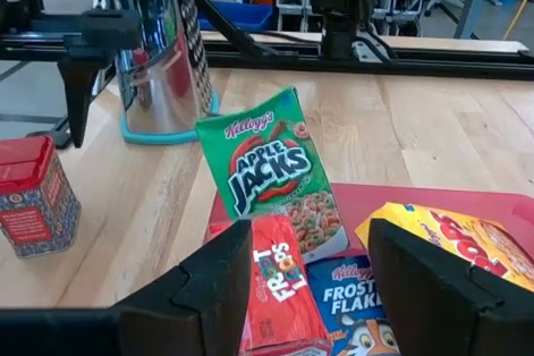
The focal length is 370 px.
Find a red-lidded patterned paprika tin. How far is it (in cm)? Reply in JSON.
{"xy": [20, 186], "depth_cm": 26.9}
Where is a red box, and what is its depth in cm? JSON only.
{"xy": [286, 342], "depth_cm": 14.1}
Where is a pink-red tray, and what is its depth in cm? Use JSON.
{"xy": [519, 212], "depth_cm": 28.6}
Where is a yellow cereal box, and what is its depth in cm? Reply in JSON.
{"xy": [469, 236], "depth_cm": 24.8}
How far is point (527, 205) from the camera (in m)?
0.28
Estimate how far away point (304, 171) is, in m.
0.25
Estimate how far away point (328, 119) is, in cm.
49.2
